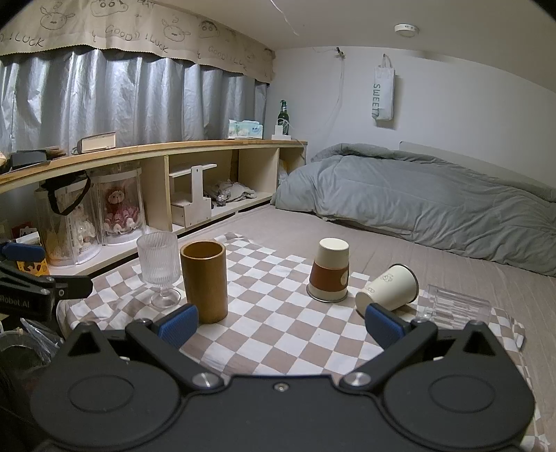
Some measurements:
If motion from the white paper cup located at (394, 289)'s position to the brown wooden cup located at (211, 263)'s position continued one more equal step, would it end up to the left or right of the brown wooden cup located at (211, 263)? left
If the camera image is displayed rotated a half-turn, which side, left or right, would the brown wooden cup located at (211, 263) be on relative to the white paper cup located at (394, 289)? right
